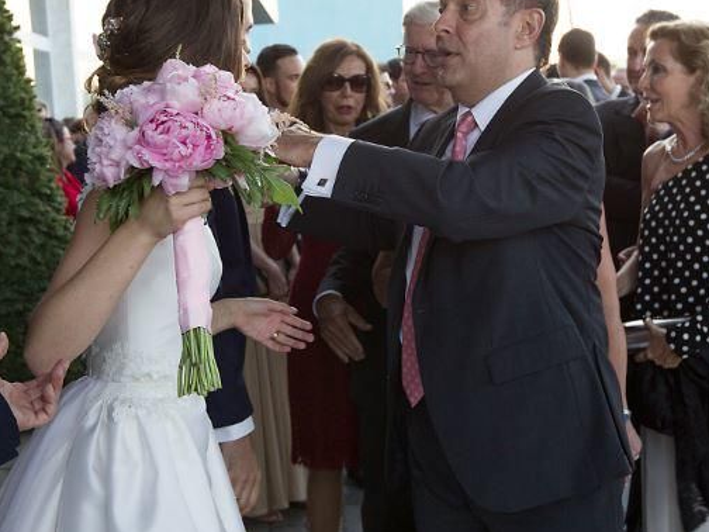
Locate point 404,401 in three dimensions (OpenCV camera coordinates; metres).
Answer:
(0.15, 0.40, 3.09)

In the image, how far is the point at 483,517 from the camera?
2862 millimetres

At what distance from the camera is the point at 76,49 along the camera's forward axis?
38.9 ft

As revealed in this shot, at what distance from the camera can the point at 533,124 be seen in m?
2.77

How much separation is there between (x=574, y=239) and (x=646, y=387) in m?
1.10

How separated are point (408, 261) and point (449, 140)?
406 millimetres

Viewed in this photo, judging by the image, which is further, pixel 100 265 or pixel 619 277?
pixel 619 277

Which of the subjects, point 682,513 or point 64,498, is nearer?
point 64,498

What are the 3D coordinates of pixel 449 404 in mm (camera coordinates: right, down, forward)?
(256, 373, 2802)

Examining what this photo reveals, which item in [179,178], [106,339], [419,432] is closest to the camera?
[179,178]

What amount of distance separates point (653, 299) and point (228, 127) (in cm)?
223

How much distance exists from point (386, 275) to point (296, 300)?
102 cm

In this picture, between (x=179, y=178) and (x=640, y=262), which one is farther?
(x=640, y=262)

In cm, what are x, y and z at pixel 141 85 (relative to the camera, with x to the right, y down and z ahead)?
(-46, -39, 222)

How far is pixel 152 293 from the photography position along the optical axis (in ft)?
8.12

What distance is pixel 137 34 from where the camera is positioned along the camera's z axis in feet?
8.19

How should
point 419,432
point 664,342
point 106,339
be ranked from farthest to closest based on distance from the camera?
point 664,342 > point 419,432 > point 106,339

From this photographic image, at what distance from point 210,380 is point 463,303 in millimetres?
795

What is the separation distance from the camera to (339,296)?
13.0 feet

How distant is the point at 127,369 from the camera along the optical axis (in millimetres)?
2445

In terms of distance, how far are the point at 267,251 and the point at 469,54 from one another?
2.37 metres

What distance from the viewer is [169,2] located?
2.50 m

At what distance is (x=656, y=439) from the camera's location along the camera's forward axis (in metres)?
3.88
